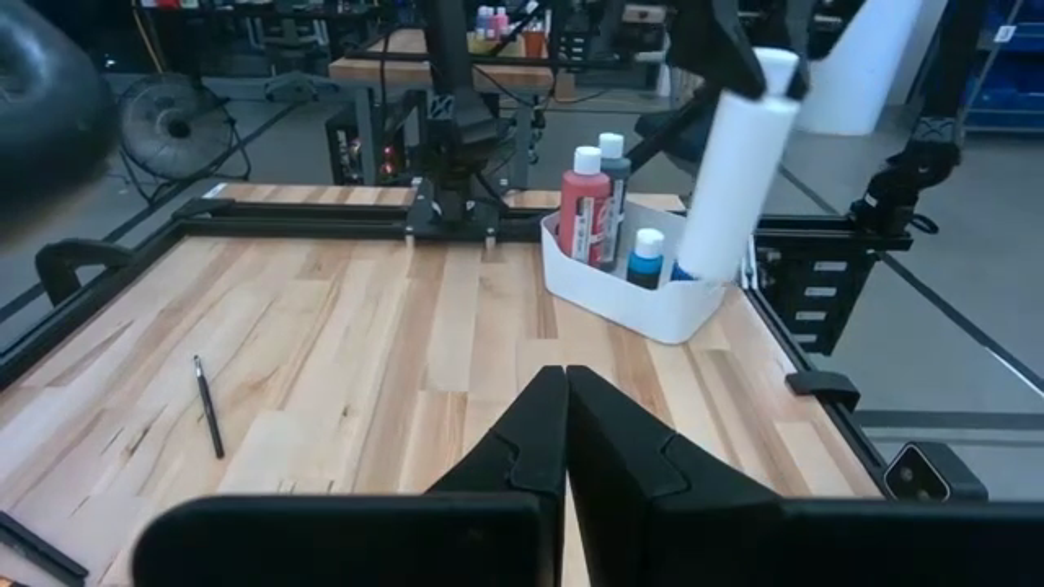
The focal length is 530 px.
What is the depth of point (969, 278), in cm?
244.9
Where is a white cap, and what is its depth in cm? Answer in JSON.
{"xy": [589, 154], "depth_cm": 53.7}
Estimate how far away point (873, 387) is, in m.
1.778
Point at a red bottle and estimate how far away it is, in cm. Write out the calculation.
Position in the image: (584, 214)
Edge pixels: (581, 262), (590, 146)
Size in pixels = √((590 − 581)² + (262 − 146)²) = 116 px
Real size ≈ 12.1 cm
Distance = focal length × real size / size in pixels = 530 × 12.1 / 116 = 55.3 cm
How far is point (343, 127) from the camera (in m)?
2.484
